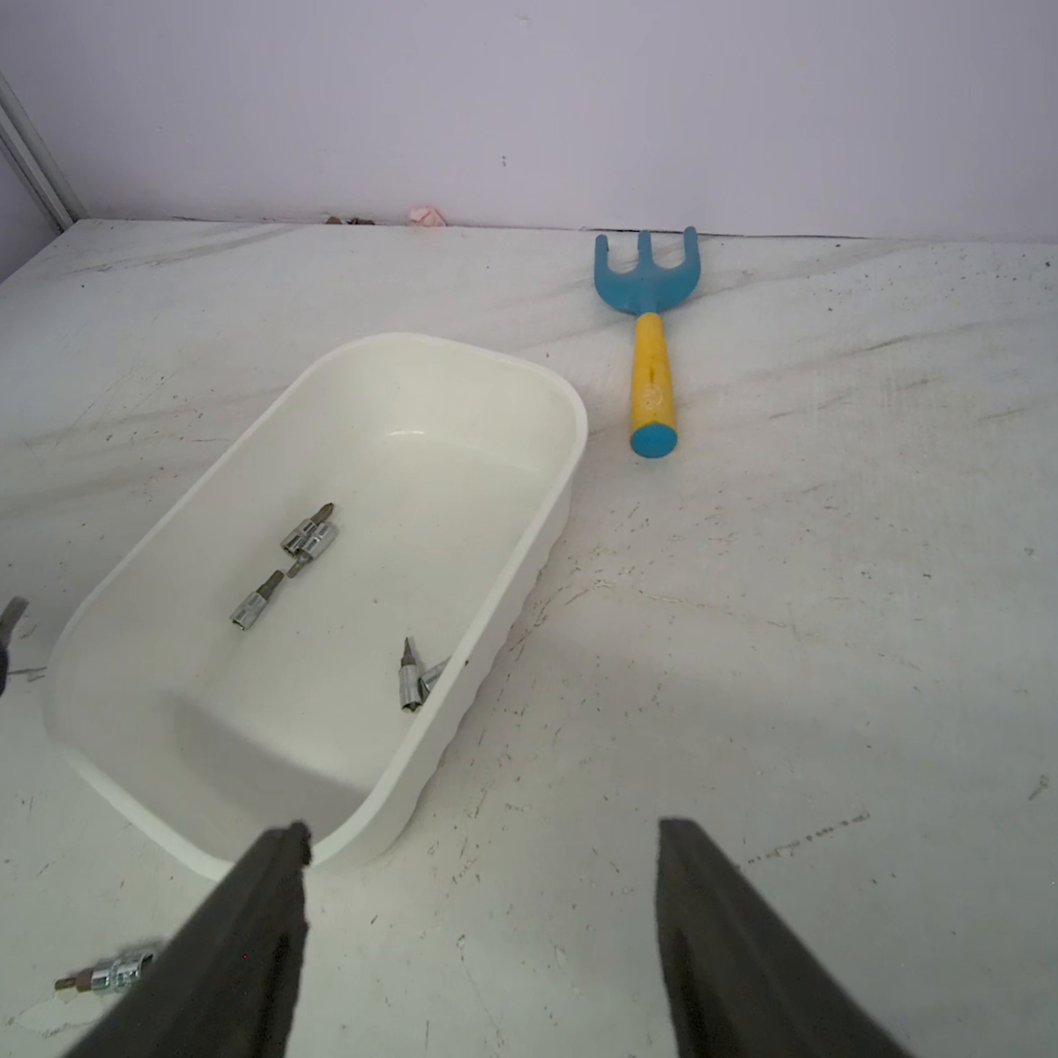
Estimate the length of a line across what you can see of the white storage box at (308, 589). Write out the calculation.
Physical span ≈ 25.0 cm
Edge pixels: (168, 849), (444, 340)
Apparent span = √((444 - 168)² + (849 - 340)²) = 579 px
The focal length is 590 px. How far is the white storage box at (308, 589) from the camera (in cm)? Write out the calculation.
Depth = focal length × physical span / apparent span = 590 × 25.0 / 579 = 25.5 cm
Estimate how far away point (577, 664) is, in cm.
27.5
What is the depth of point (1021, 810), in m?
0.217
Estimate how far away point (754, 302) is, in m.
0.408
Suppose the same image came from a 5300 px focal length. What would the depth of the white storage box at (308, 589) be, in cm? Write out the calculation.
Depth = focal length × physical span / apparent span = 5300 × 25.0 / 579 = 228.8 cm
